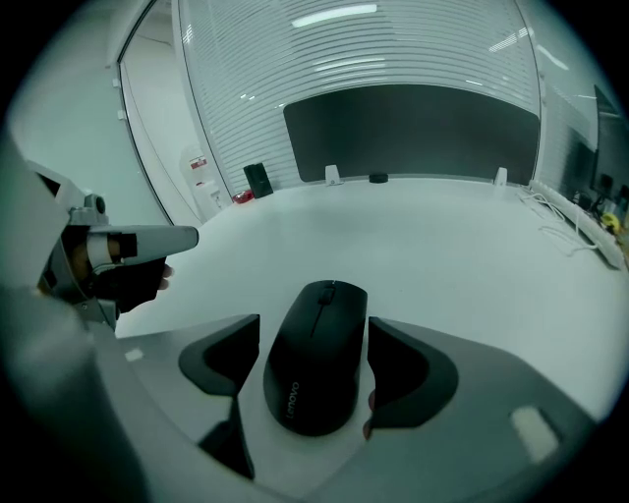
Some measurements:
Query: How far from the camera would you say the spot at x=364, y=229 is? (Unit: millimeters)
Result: 216 millimeters.
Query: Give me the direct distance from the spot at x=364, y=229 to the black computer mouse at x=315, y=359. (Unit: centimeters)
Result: 18.3 centimeters.
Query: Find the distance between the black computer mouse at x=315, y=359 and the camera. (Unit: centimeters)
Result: 7.8 centimeters.
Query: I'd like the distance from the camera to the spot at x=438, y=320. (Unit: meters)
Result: 0.094 meters.
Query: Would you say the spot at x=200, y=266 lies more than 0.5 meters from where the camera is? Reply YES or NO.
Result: NO.
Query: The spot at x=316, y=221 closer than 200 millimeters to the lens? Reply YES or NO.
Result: NO.
